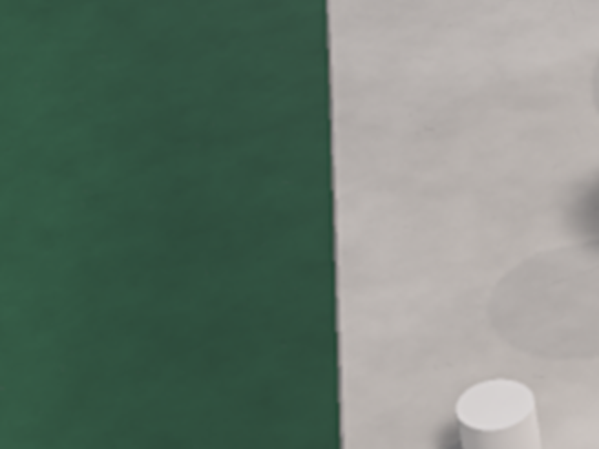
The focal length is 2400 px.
sensor-to-cylinder at pixel (x=498, y=427) distance: 1.10m
the point at (x=589, y=151) distance to camera: 1.33m
the point at (x=589, y=151) → the cylinder at pixel (x=498, y=427) length: 0.27m
the point at (x=102, y=226) depth (from camera): 2.87m
the point at (x=449, y=3) z distance from camera: 1.49m
measured depth of the point at (x=124, y=423): 2.56m
Euclidean distance the point at (x=124, y=423) to the point at (x=449, y=3): 1.15m
